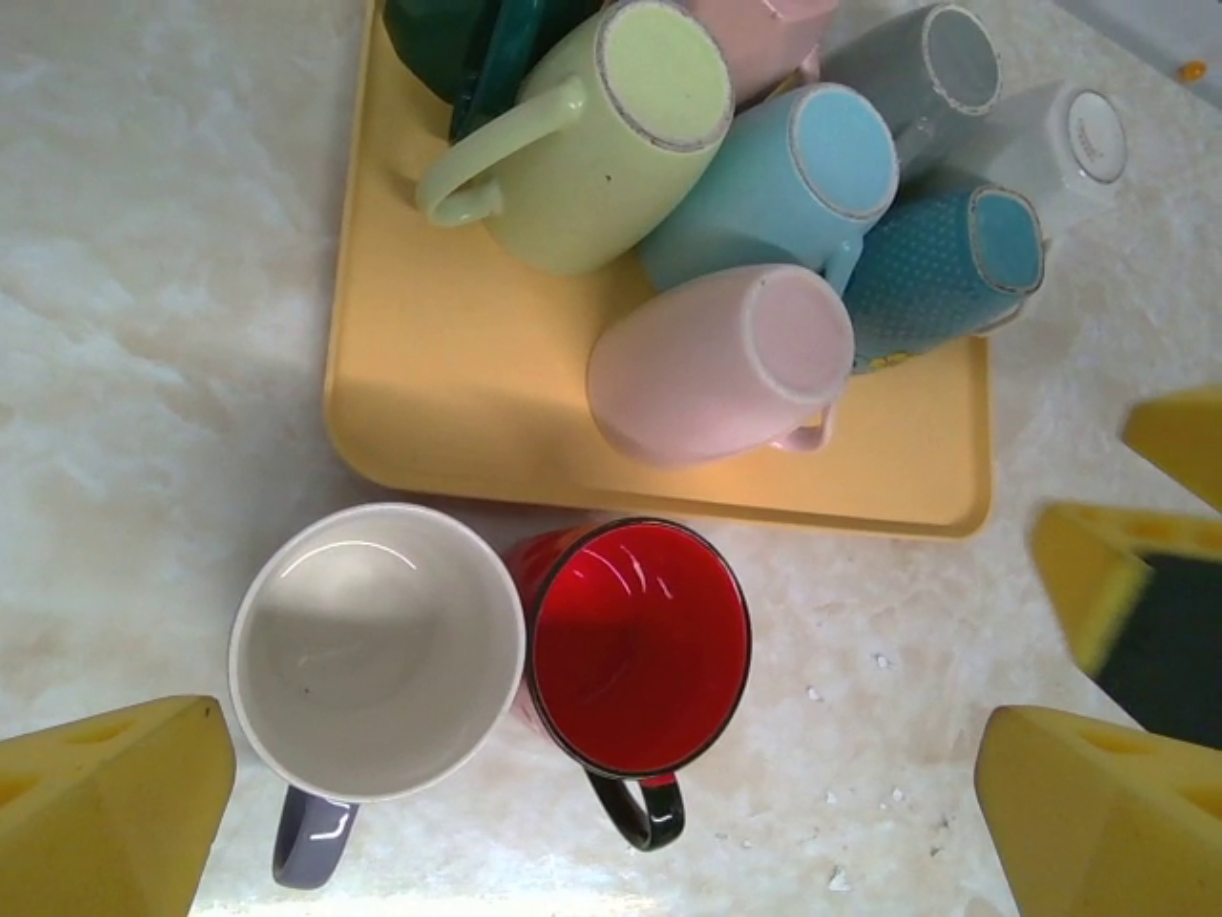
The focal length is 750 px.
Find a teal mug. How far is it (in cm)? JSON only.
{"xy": [946, 268], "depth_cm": 33.3}
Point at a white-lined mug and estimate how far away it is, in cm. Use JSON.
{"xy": [377, 652], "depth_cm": 29.6}
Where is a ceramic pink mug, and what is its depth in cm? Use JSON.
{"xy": [724, 365], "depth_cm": 27.3}
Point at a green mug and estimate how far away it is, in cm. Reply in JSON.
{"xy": [594, 144], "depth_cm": 26.3}
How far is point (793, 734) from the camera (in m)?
0.39
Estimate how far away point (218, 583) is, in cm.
28.1
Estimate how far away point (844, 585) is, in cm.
41.0
